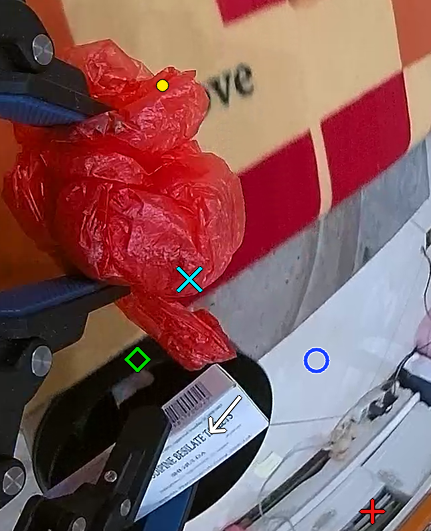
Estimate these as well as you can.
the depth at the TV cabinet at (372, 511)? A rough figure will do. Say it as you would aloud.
fifty inches
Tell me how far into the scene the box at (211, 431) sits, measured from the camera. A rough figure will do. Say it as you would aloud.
six inches
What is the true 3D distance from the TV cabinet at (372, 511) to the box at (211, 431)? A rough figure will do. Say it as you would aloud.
sixty inches
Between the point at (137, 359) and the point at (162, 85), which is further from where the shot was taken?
the point at (137, 359)
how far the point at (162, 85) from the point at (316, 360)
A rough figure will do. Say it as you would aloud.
forty-eight inches
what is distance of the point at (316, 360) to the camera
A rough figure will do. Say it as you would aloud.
forty-nine inches
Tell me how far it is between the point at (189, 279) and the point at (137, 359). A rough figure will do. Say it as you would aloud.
six inches
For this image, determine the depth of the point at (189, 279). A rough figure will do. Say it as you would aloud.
four inches
